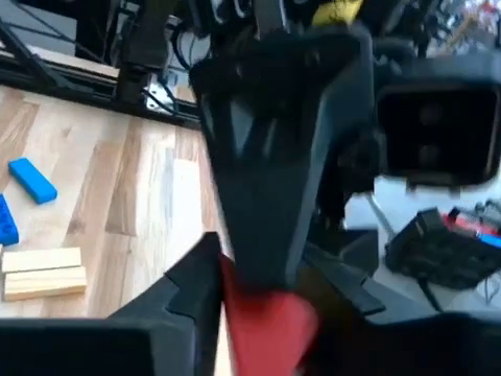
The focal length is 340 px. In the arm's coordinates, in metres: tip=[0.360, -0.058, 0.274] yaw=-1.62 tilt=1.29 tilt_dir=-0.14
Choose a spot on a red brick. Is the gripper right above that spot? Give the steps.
Red brick: pixel (272, 320)
Where the gripper would land: (255, 247)
Offset right in the image ≈ 0.000 m
Offset up in the image ≈ -0.029 m
Image right, in the arm's axes = (cos(yaw), sin(yaw)) = (cos(-1.62), sin(-1.62)) = (-0.049, -0.999)
Image up, in the arm's axes = (-sin(yaw), cos(yaw)) = (0.999, -0.049)
Move = offset right × image right + offset up × image up = 0.000 × (-0.049, -0.999) + (-0.029) × (0.999, -0.049) = (-0.029, 0.001) m
Goal = tip + move = (0.360, -0.058) + (-0.029, 0.001) = (0.331, -0.057) m
Length of the move = √((-0.029)² + 0.001²) = 0.029 m
Lined up (within 0.02 m)? 0.029 ≥ 0.02, so no
